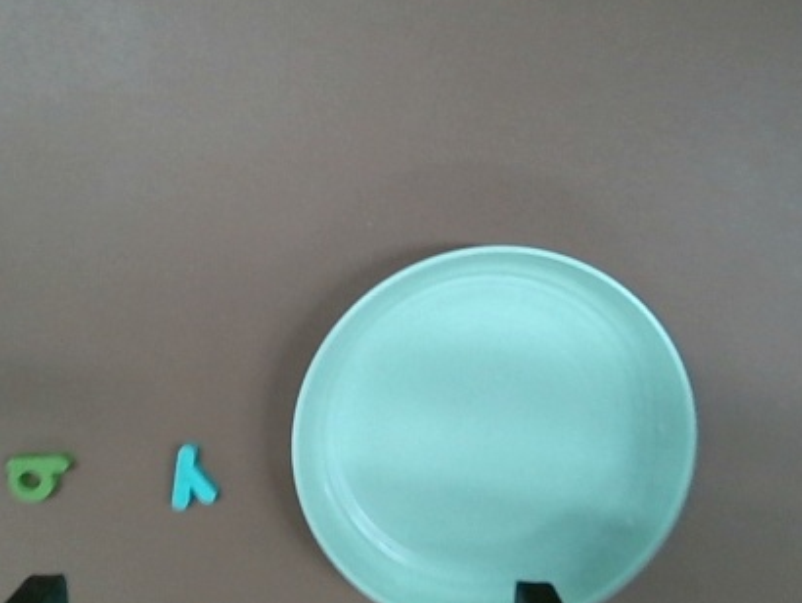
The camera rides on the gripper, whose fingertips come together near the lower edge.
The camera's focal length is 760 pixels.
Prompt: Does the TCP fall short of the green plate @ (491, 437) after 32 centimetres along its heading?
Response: No.

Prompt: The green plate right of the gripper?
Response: Yes.

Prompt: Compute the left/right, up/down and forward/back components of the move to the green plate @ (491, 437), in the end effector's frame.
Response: Right 8.8 centimetres, down 2.6 centimetres, forward 22.6 centimetres.

